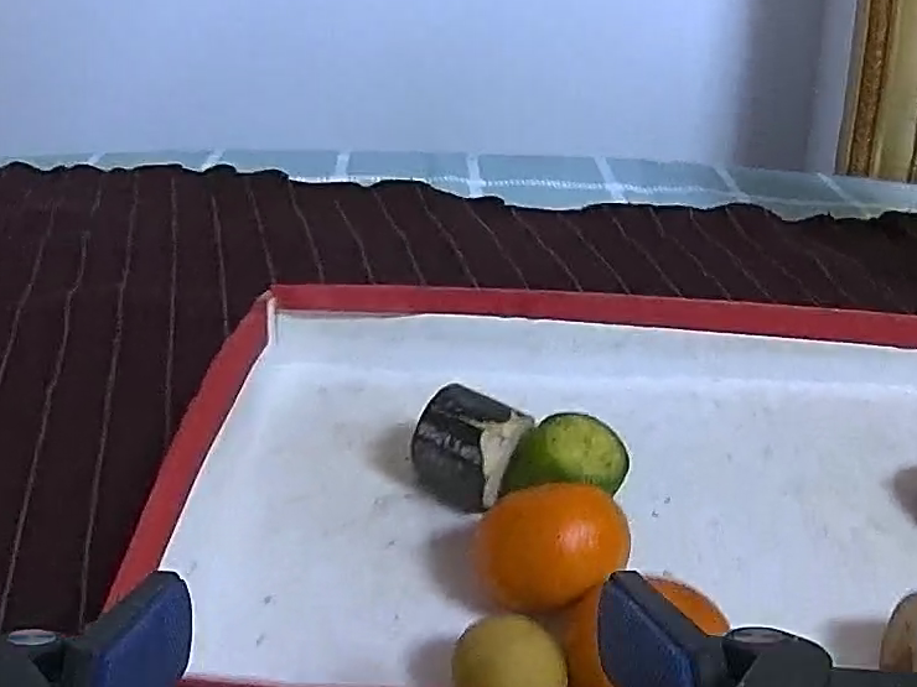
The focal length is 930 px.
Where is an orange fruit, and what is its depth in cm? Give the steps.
Position in the image: (553, 540)
Endpoints: (482, 580), (617, 505)
Size in the image = √((617 - 482)² + (580 - 505)²) = 154 px
Actual size ≈ 4.2 cm
Distance = focal length × actual size / size in the image = 930 × 4.2 / 154 = 25.4 cm
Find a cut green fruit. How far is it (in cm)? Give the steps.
Position in the image: (566, 445)
Endpoints: (513, 453), (625, 452)
Size in the image = √((625 - 513)² + (453 - 452)²) = 112 px
Actual size ≈ 3.5 cm
Distance = focal length × actual size / size in the image = 930 × 3.5 / 112 = 29.1 cm
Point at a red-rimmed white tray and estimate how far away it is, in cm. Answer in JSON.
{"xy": [780, 433], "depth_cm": 33.3}
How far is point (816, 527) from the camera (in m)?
0.287
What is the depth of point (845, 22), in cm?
69.7
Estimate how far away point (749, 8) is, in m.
0.771
